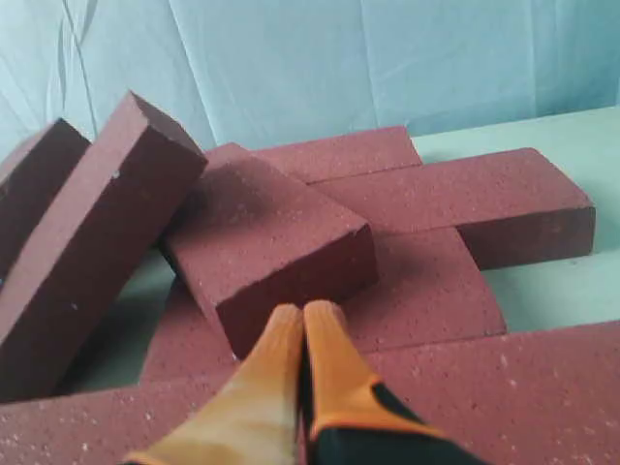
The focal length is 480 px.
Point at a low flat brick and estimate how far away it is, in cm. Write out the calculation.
Pixel: (426, 281)
Edge pixels: (352, 297), (484, 279)
Size in the image = sqrt((484 - 352)^2 + (297 - 279)^2) = 133 px
Physical size: about 9.0 cm
Depth = focal length * physical size / size in the image = 480 * 9.0 / 133 = 32.5 cm
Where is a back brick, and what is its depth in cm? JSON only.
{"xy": [340, 155], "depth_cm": 54.2}
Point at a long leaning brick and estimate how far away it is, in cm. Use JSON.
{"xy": [97, 243], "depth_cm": 33.1}
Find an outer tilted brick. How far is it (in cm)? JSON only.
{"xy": [29, 175], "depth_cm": 45.1}
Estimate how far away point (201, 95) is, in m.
0.68
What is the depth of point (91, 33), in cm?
64.6
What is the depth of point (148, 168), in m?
0.32
